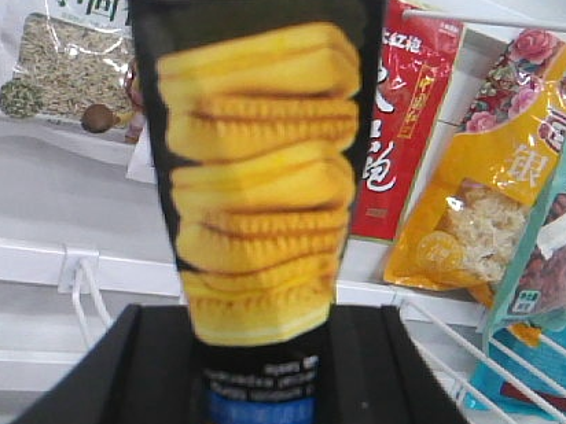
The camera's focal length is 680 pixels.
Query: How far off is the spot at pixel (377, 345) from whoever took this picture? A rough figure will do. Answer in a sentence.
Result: It's roughly 101 mm from the lens.
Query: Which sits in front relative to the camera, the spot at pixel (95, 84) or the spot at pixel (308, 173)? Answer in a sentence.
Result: The closer one is the spot at pixel (308, 173).
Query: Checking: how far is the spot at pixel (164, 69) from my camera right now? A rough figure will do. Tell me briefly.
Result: Maybe 76 mm.
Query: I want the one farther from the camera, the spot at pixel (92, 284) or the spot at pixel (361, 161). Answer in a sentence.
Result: The farther one is the spot at pixel (92, 284).
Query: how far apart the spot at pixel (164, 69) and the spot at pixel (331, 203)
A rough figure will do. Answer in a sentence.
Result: That's roughly 27 mm.
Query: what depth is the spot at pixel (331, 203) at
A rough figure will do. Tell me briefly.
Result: Maybe 87 mm.
